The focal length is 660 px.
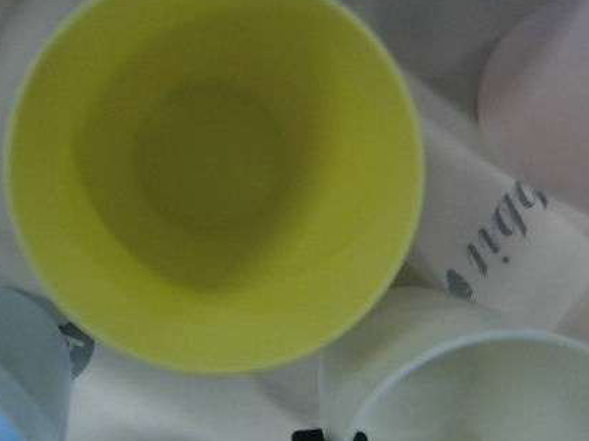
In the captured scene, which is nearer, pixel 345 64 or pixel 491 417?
pixel 345 64

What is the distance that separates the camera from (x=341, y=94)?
0.475ft

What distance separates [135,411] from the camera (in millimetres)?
210

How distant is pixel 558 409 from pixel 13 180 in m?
0.15

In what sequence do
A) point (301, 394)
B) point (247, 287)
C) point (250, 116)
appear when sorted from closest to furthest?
point (247, 287) → point (250, 116) → point (301, 394)

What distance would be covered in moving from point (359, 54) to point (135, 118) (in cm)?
8.4

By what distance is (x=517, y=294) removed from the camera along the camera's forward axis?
220mm

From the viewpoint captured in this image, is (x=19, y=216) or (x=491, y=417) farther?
(x=491, y=417)

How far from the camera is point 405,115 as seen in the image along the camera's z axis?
12.5 cm

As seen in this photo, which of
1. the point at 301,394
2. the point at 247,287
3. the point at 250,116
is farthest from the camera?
the point at 301,394

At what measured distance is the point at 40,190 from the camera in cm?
12.7

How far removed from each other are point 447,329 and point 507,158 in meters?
0.07

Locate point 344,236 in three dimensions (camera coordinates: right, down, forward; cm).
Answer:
(1.1, 0.4, 15.0)

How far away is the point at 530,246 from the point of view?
218 mm

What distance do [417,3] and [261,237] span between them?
87mm

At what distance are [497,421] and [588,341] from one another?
0.151 feet

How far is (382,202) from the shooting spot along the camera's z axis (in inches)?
5.42

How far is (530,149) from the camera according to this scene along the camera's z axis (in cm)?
17.0

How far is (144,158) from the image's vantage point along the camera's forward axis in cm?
19.4

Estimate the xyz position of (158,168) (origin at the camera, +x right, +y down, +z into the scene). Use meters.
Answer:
(-0.040, -0.016, 0.195)

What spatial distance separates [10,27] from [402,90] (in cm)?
12.6

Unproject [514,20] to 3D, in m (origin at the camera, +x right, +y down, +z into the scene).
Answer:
(0.069, -0.063, 0.209)

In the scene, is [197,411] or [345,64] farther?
[197,411]
